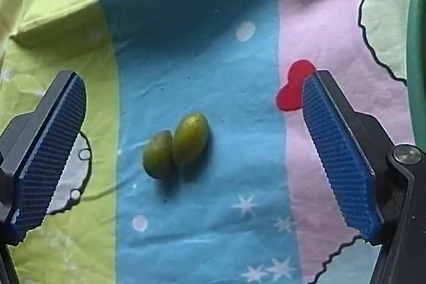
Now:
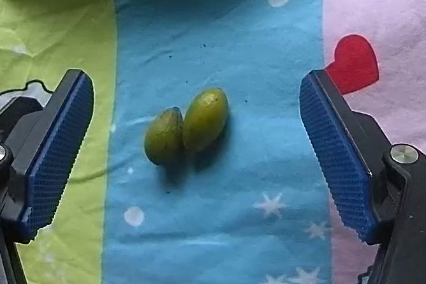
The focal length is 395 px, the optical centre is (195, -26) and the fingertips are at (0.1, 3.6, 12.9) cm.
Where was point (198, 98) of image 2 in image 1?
[182, 120]
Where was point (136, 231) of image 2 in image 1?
[141, 236]
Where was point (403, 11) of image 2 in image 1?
[340, 36]
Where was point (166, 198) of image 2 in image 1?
[164, 206]
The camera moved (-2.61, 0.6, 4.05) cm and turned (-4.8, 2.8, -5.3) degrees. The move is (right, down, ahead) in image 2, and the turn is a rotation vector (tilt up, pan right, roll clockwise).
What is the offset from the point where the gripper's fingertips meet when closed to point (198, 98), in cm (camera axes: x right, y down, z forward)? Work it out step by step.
Same point in image 1: (182, 120)
Lens distortion: small
Without the rotation = (182, 120) rotated by (4.8, -2.8, 5.3) degrees = (152, 81)
Parallax in x = 152 − 198 = -46 px
Pixels from centre = 152 − 195 = -43 px
Depth = (focal length × move right − pixels from centre × move ahead) / parallax = (395 × (-2.61) − (-43) × 4.05) / (-46) = (-1030.95 − (-174.15)) / (-46) = -856.8 / (-46) = 18.6 cm
Right of the camera ≈ 0.1 cm
Down from the camera ≈ 6.0 cm
From the fingertips = (right, down, depth) − fingertips = (0.1, 6.0, 18.6) − (0.1, 3.6, 12.9) = (0.0, 2.4, 5.7) cm
Between the fingers? no
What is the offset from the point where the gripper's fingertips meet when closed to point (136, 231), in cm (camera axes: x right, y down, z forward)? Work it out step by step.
Same point in image 1: (141, 236)
Lens distortion: too large to triangulate
Estimated depth ≈ 16.9 cm
Right of the camera ≈ -3.1 cm
Down from the camera ≈ 13.2 cm
From the fingertips = (right, down, depth) − fingertips = (-3.1, 13.2, 16.9) − (0.1, 3.6, 12.9) = (-3.2, 9.6, 4.0) cm
Between the fingers? no
